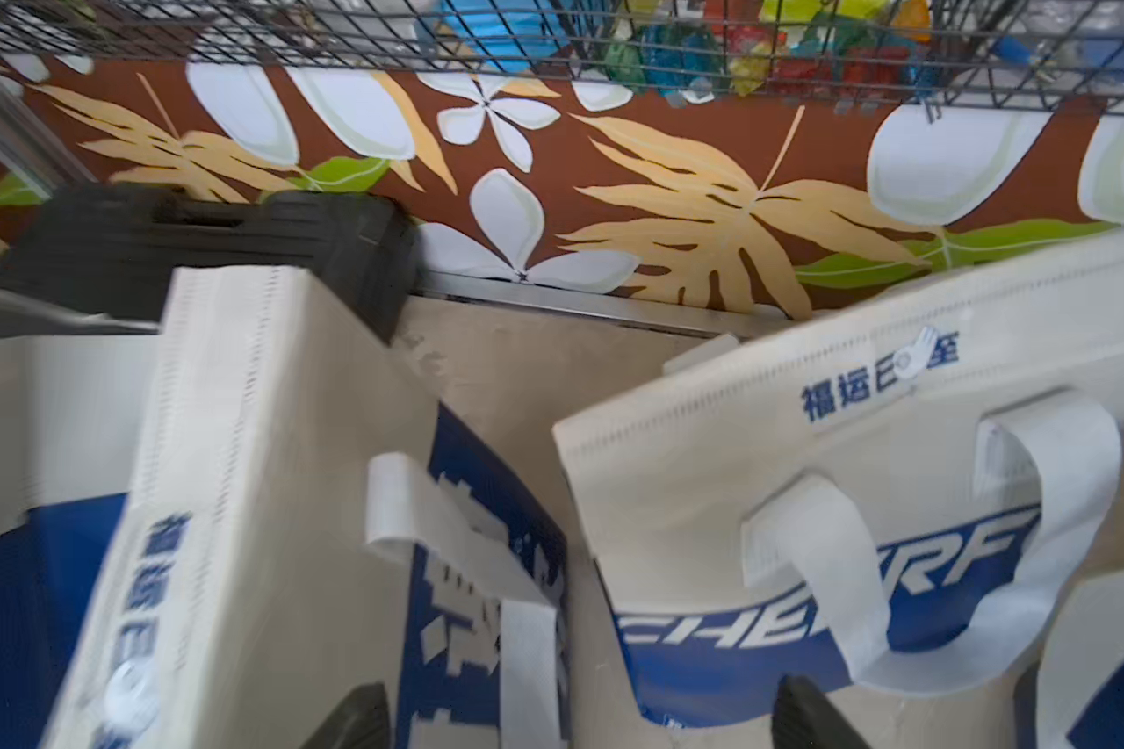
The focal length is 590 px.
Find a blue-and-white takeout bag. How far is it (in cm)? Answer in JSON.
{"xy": [846, 494], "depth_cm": 17.9}
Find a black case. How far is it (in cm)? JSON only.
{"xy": [109, 238], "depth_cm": 51.4}
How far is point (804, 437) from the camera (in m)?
0.165
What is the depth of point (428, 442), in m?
0.221
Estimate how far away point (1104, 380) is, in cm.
17.6
